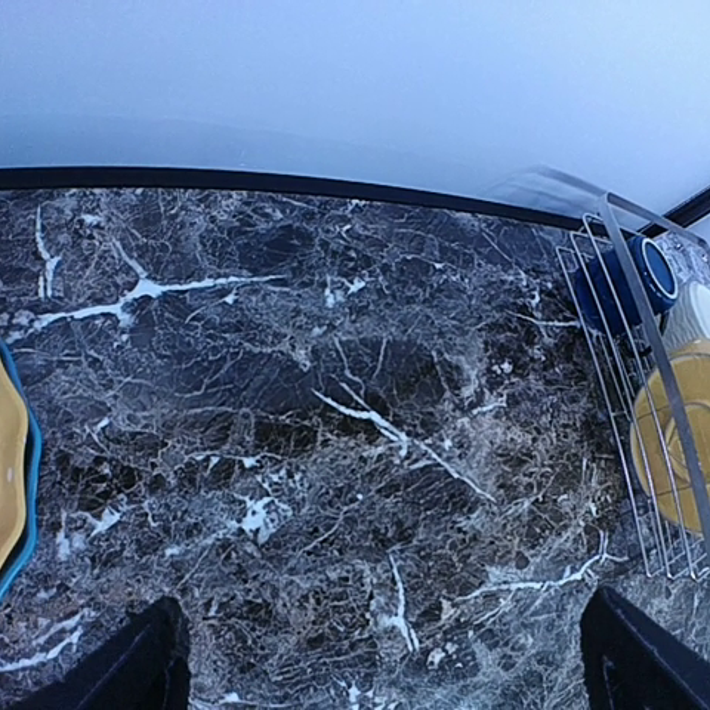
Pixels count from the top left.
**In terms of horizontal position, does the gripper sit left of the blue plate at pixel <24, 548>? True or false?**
false

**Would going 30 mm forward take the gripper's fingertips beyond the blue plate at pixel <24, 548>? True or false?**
false

